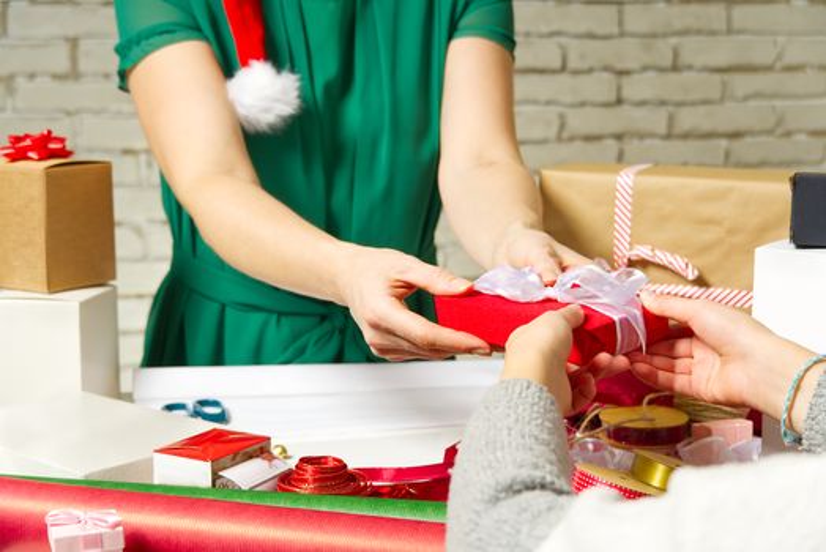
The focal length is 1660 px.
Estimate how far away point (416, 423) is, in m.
1.797
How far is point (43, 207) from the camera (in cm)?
182.8
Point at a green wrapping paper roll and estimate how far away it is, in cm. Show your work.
Pixel: (284, 499)
Endpoints: (13, 477), (445, 511)
Apparent size = √((445 - 13)² + (511 - 477)²) = 433 px
Real size ≈ 36.5 cm
Distance from the camera = focal length × real size / apparent size = 1660 × 36.5 / 433 = 139.9 cm
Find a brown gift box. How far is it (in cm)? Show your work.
Pixel: (673, 215)
Endpoints: (544, 205), (787, 224)
Apparent size = √((787 - 544)² + (224 - 205)²) = 244 px
Real size ≈ 29.8 cm
Distance from the camera = focal length × real size / apparent size = 1660 × 29.8 / 244 = 202.7 cm
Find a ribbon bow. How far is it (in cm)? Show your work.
Pixel: (579, 292)
Endpoints: (479, 276), (642, 308)
Apparent size = √((642 - 479)² + (308 - 276)²) = 166 px
Real size ≈ 16.2 cm
Distance from the camera = focal length × real size / apparent size = 1660 × 16.2 / 166 = 162.0 cm
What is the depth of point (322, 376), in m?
1.869
